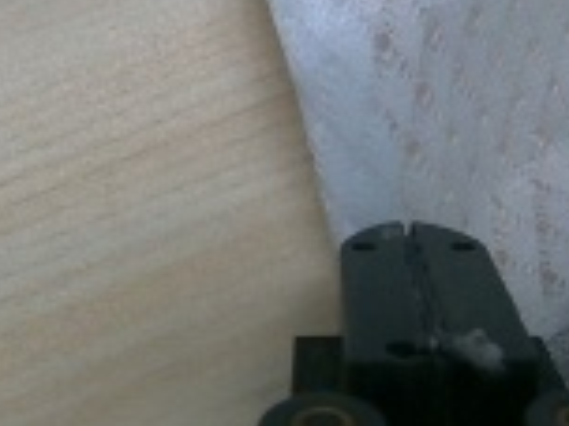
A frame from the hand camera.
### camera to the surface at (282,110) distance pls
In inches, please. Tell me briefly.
Relative to the camera, the surface at (282,110) sits at a depth of 4.5 in.

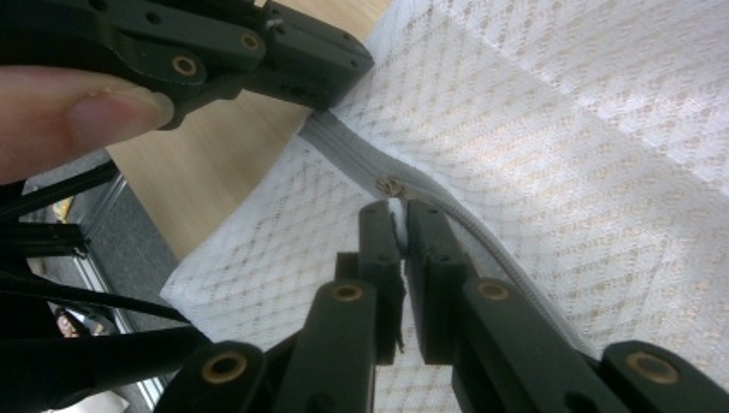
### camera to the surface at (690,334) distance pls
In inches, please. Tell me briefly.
Relative to the camera, the surface at (690,334) sits at a depth of 3.9 in.

